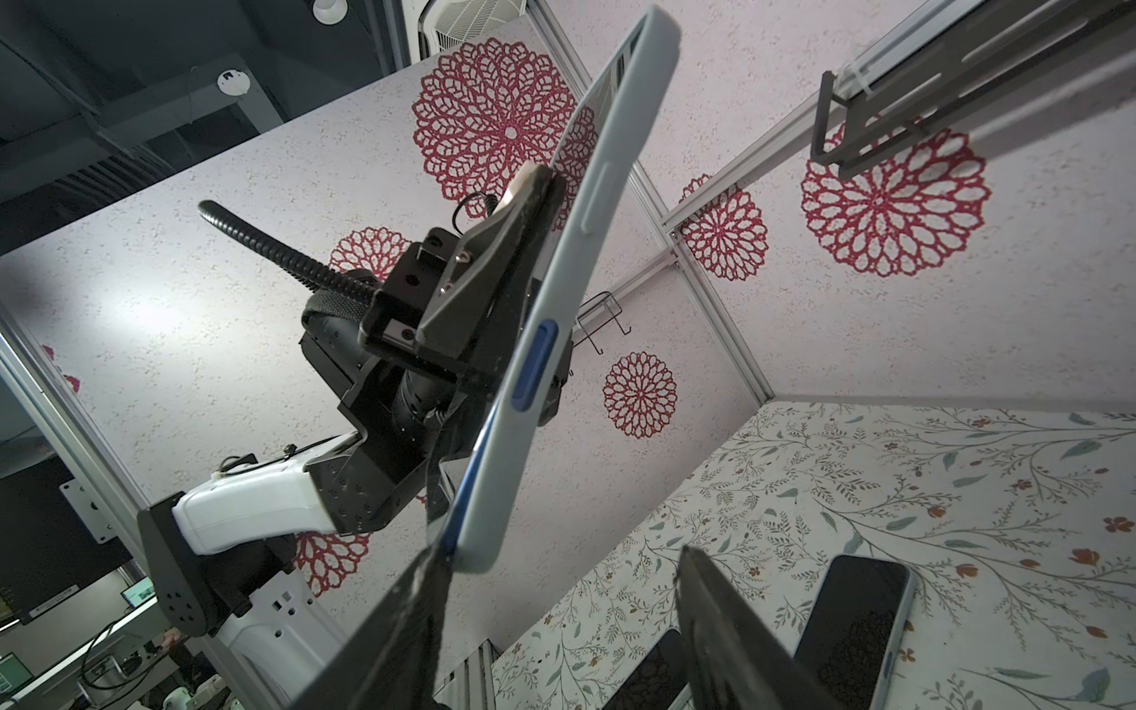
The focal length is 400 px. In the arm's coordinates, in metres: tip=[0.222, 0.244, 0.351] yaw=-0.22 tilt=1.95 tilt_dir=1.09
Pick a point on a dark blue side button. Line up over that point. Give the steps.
Dark blue side button: at (546, 331)
Going straight down, the gripper lands at: (560, 571)
Offset right in the image ≈ 0.026 m (measured in the arm's xy plane; from this camera angle, the point appears left of the landing spot)
Offset up in the image ≈ -0.001 m
Image right, in the arm's axes = (cos(yaw), sin(yaw)) = (cos(-0.22), sin(-0.22)) = (0.976, -0.218)
Image up, in the arm's axes = (-sin(yaw), cos(yaw)) = (0.218, 0.976)
Move = offset right × image right + offset up × image up = 0.026 × (0.976, -0.218) + (-0.001) × (0.218, 0.976) = (0.025, -0.007) m
Goal = tip + move = (0.222, 0.244) + (0.025, -0.007) = (0.247, 0.237) m
Length of the move = √(0.025² + (-0.007)²) = 0.026 m
Lined up to begin with (within 0.02 m)? 0.026 ≥ 0.02, so no
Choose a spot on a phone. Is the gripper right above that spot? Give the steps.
Phone: at (854, 629)
Going straight down, the gripper lands at: (560, 571)
Offset right in the image ≈ 0.117 m
Offset up in the image ≈ 0.265 m (measured in the arm's xy plane; from this camera angle, the point appears below the landing spot)
Image right, in the arm's axes = (cos(yaw), sin(yaw)) = (cos(-0.22), sin(-0.22)) = (0.976, -0.218)
Image up, in the arm's axes = (-sin(yaw), cos(yaw)) = (0.218, 0.976)
Move = offset right × image right + offset up × image up = 0.117 × (0.976, -0.218) + 0.265 × (0.218, 0.976) = (0.172, 0.233) m
Goal = tip + move = (0.222, 0.244) + (0.172, 0.233) = (0.394, 0.477) m
Length of the move = √(0.172² + 0.233²) = 0.290 m
Lined up (within 0.02 m)? 0.290 ≥ 0.02, so no
